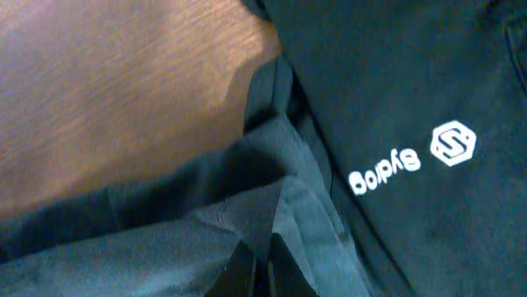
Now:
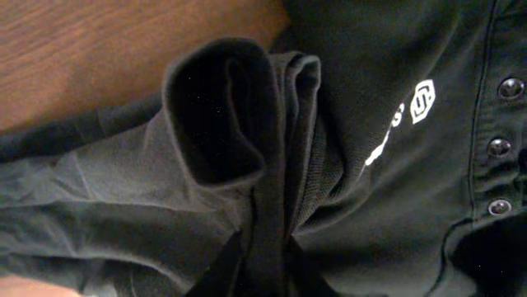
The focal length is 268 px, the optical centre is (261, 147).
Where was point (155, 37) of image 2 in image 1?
[174, 96]
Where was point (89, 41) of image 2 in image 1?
[116, 108]
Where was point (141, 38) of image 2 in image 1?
[162, 98]
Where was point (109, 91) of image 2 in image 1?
[130, 151]
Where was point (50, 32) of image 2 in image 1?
[85, 105]
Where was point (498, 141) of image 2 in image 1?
out of view
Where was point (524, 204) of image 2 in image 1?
out of view
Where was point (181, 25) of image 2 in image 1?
[197, 83]
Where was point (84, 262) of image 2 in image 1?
out of view
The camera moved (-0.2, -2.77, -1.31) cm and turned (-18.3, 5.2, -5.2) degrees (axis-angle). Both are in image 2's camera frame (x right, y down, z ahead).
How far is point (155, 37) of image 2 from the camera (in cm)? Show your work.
Same point in image 1: (174, 96)
Lens distortion: small
Without the rotation = (174, 96) rotated by (18.3, -5.2, 5.2) degrees = (143, -17)
Disparity in y = -17 - 37 = -54 px
Pixels from centre = -17 - 147 = -164 px
Depth = (focal length * move down - pixels from centre * move ahead) / disparity = (268 * (-2.77) - (-164) * (-1.31)) / (-54) = (-742.36 - 214.84) / (-54) = -957.2 / (-54) = 17.7 cm
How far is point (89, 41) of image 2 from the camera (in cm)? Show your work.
Same point in image 1: (116, 108)
Lens distortion: small
Without the rotation = (116, 108) rotated by (18.3, -5.2, 5.2) degrees = (72, -10)
Disparity in y = -10 - 41 = -51 px
Pixels from centre = -10 - 147 = -157 px
Depth = (focal length * move down - pixels from centre * move ahead) / disparity = (268 * (-2.77) - (-157) * (-1.31)) / (-51) = (-742.36 - 205.67) / (-51) = -948.03 / (-51) = 18.6 cm
